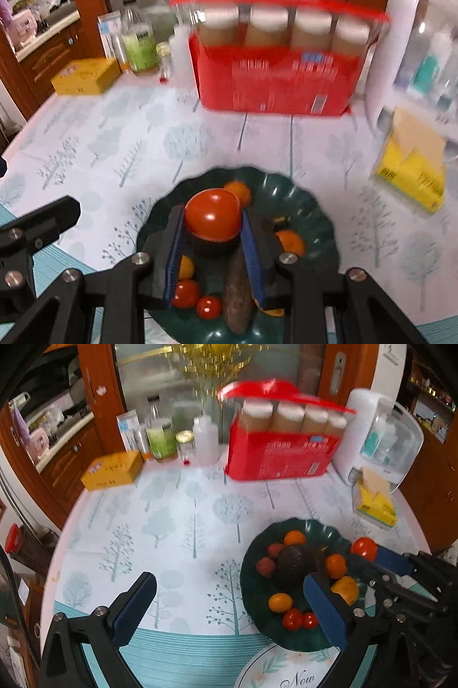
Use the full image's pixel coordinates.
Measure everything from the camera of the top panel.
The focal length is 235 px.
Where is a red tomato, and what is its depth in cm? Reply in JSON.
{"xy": [212, 220], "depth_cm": 10.3}
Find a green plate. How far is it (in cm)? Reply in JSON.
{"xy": [311, 203], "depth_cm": 27.2}
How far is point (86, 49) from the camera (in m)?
1.38
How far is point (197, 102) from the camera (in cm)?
44.9
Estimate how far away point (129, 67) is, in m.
0.54
